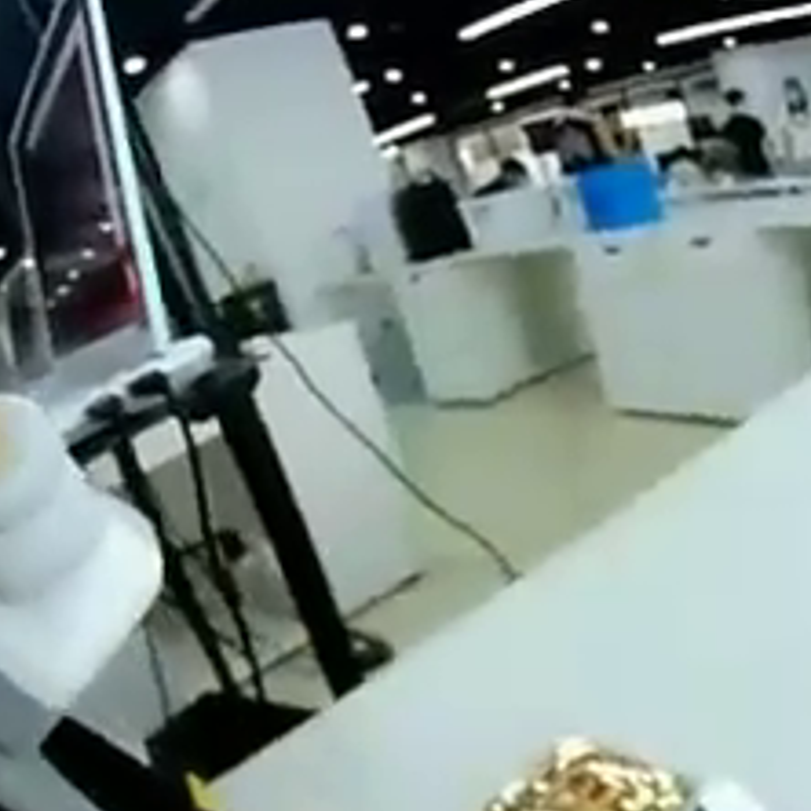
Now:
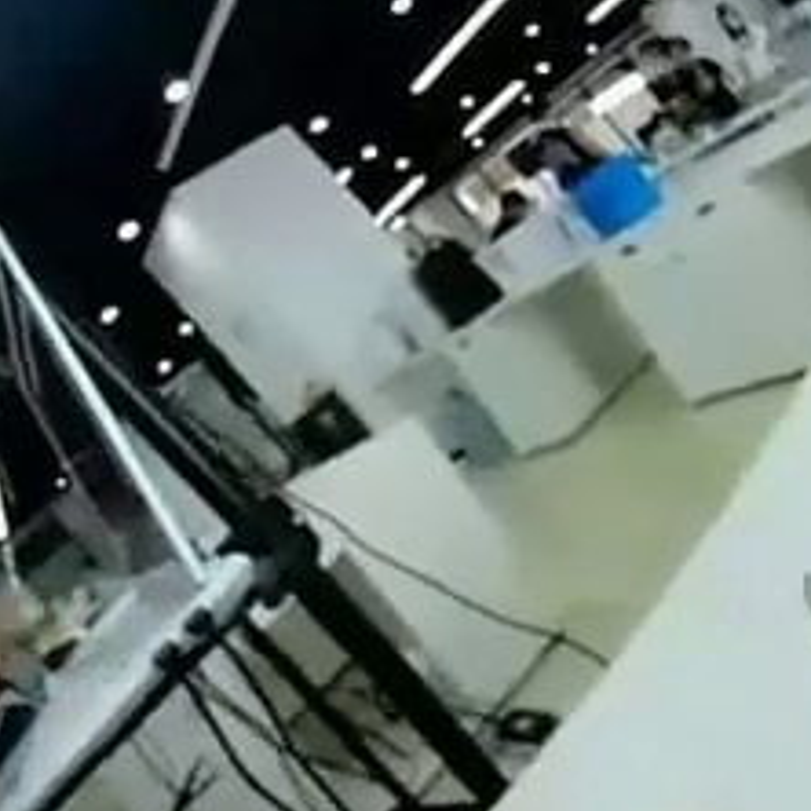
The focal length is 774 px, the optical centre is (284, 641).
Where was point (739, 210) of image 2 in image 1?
[733, 256]
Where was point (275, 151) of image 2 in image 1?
[306, 41]
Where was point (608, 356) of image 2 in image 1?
[550, 339]
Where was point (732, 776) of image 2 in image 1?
[644, 703]
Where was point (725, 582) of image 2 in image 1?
[658, 538]
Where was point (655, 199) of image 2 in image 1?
[656, 215]
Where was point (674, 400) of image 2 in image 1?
[598, 401]
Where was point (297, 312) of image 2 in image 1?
[264, 197]
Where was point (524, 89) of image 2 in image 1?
[566, 75]
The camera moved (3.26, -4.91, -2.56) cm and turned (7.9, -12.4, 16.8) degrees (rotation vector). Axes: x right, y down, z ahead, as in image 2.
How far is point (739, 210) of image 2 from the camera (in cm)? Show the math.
Same point in image 1: (733, 256)
Lens distortion: too large to triangulate
Estimated depth ≈ 188.6 cm
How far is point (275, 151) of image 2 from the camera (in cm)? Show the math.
Same point in image 1: (306, 41)
Lens distortion: too large to triangulate
Estimated depth ≈ 397.8 cm
